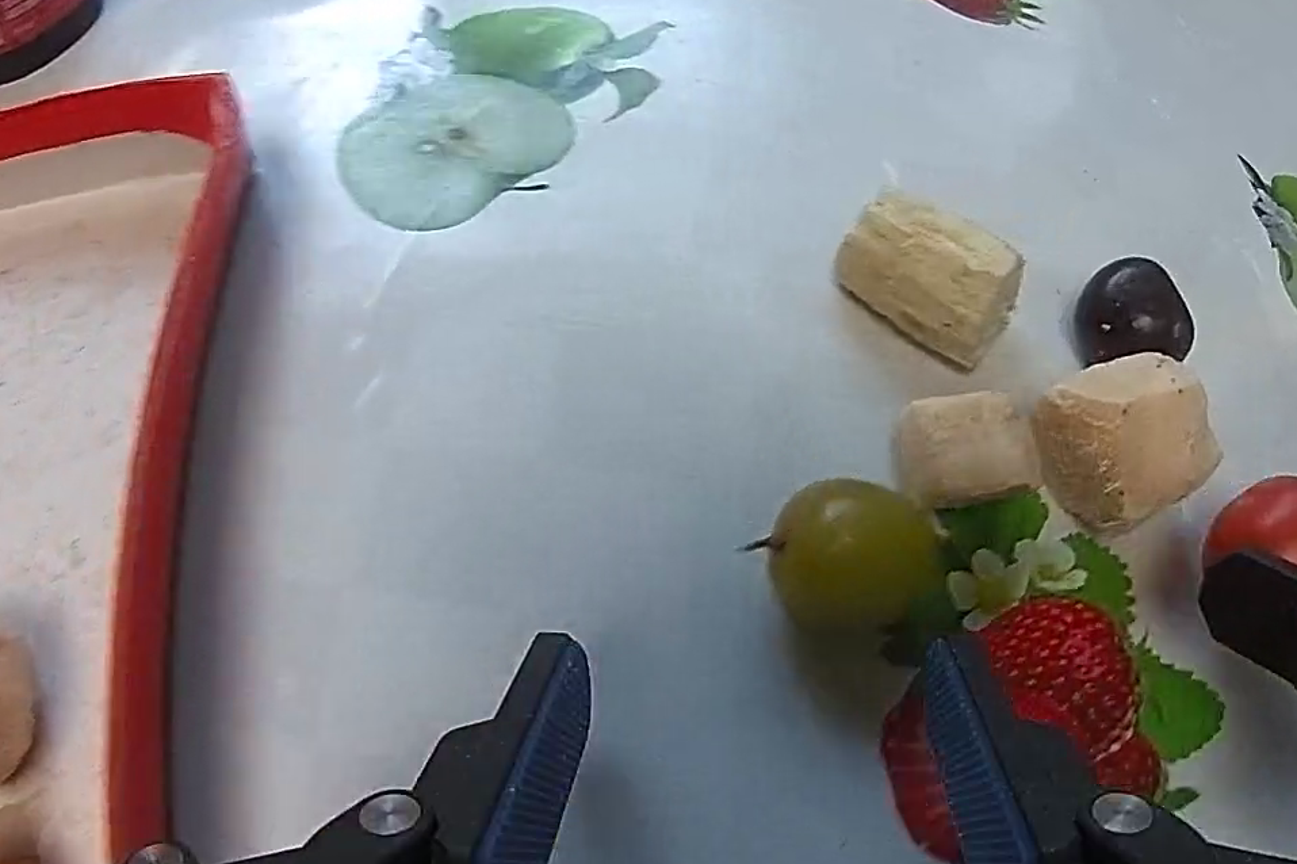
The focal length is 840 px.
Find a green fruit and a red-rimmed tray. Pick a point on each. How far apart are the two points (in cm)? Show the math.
Green fruit: at (848, 550), depth ~ 13.0 cm
Red-rimmed tray: at (182, 306), depth ~ 12.5 cm
Offset across the image ~ 12.6 cm
Depth offset = 13.0 - 12.5 = 0.5 cm
Straight-line distance = sqrt(offset across the image**2 + depth offset**2) = sqrt(12.6**2 + 0.5**2) = 12.6 cm
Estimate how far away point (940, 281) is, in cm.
16.0
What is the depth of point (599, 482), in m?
0.152
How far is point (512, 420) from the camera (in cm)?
15.6
